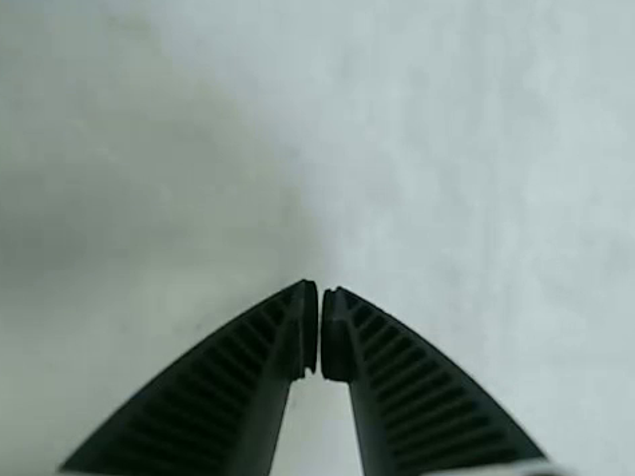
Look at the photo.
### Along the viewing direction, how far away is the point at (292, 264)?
Around 13.7 cm.

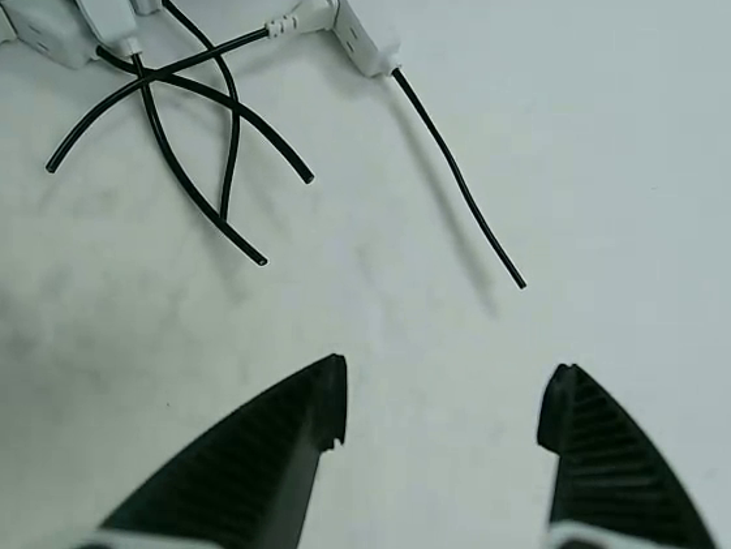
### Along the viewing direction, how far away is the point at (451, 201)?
Around 30.6 cm.

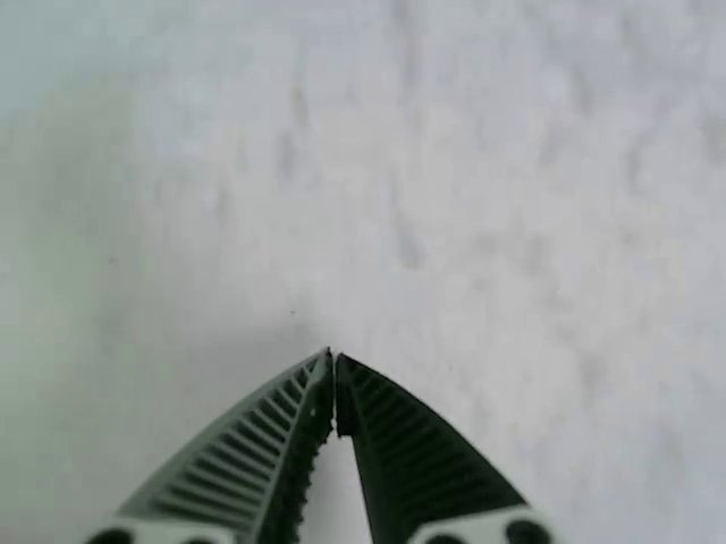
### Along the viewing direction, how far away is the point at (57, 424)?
Around 16.0 cm.

